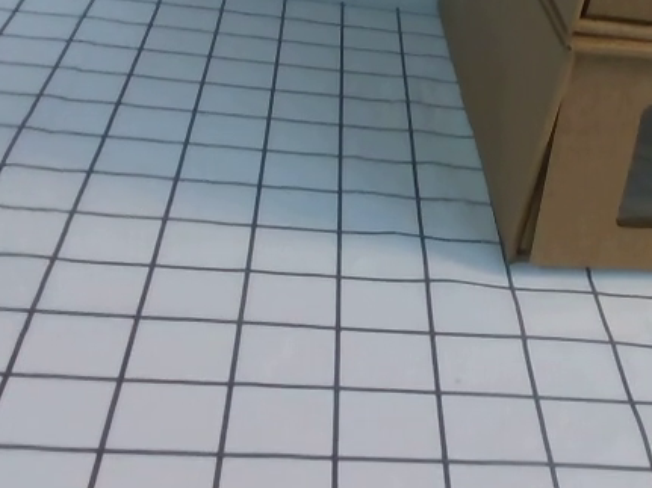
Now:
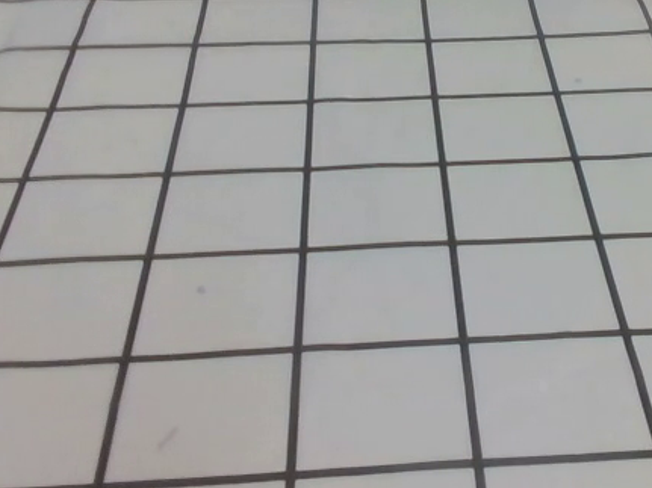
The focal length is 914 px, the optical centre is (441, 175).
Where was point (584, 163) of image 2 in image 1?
[452, 468]
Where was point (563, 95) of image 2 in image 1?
[443, 396]
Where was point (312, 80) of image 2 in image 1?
[234, 362]
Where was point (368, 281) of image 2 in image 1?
out of view
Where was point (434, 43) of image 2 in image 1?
[343, 331]
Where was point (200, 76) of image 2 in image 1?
[139, 350]
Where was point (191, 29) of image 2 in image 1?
[136, 300]
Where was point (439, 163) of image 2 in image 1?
[332, 458]
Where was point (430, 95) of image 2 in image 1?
[333, 387]
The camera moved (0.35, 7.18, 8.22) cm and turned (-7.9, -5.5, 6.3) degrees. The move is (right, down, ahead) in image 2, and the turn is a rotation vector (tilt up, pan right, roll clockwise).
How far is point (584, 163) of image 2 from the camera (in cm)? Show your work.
In image 1: (452, 468)
Lens distortion: small
With the camera's turn undone = (452, 468) rotated by (7.9, 5.5, -6.3) degrees = (563, 328)
Shift in y = 328 - 163 = 165 px
Pixels from centre = 328 - 175 = 153 px
Depth = (focal length × move down - pixels from centre × move ahead) / shift = (914 × 7.18 - 153 × 8.22) / 165 = (6562.52 - 1257.66) / 165 = 5304.86 / 165 = 32.2 cm
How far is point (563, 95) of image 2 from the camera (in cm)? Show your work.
In image 1: (443, 396)
Lens distortion: small
With the camera's turn undone = (443, 396) rotated by (7.9, 5.5, -6.3) degrees = (547, 261)
Shift in y = 261 - 95 = 166 px
Pixels from centre = 261 - 175 = 86 px
Depth = (focal length × move down - pixels from centre × move ahead) / shift = (914 × 7.18 - 86 × 8.22) / 166 = (6562.52 - 706.92) / 166 = 5855.6 / 166 = 35.3 cm
